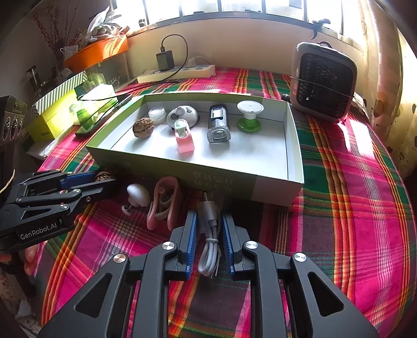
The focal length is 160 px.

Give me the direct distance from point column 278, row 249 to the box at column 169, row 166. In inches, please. ~4.5 inches
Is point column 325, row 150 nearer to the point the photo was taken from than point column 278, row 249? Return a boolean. false
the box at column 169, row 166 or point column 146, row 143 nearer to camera the box at column 169, row 166
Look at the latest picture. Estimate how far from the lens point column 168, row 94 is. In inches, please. ~9.3 inches
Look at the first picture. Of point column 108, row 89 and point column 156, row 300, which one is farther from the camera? point column 108, row 89
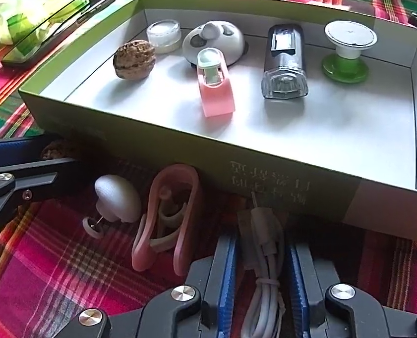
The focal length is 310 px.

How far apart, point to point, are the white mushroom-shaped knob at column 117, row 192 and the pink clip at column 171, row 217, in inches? ~1.0 inches
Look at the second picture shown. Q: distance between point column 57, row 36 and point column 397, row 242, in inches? ~13.9 inches
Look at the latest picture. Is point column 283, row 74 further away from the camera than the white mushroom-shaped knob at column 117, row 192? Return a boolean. true
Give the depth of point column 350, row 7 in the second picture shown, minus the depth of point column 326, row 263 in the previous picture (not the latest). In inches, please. 6.4 inches
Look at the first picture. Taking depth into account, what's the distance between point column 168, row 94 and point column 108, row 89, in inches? ~9.8 inches
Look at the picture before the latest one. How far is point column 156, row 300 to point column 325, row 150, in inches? ~9.3 inches
